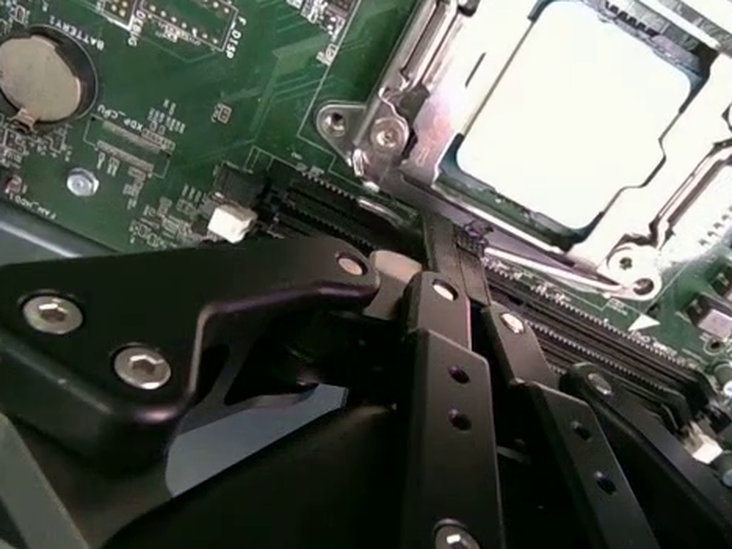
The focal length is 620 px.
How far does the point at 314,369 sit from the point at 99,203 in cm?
9.5

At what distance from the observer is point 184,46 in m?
0.147

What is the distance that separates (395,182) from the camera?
0.156 metres

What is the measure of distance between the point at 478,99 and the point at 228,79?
2.35 inches

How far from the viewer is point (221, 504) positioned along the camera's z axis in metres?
0.065

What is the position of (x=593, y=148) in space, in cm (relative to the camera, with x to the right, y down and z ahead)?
(5.3, -2.9, 14.2)

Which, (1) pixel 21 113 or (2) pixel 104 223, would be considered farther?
(2) pixel 104 223

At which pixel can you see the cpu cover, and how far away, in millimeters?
[632, 275], 161 millimeters

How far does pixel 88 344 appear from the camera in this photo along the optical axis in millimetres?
71

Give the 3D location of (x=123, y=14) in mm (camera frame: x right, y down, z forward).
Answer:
(-56, -59, 145)

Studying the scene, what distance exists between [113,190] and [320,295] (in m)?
0.093

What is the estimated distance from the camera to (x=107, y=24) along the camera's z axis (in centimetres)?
14.6

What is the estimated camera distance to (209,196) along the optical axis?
6.53 inches

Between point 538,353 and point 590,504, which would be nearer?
point 590,504

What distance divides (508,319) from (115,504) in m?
0.082

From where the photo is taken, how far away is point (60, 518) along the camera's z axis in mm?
63

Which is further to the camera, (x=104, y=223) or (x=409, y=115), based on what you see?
(x=104, y=223)

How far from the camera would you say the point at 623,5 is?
0.432 ft
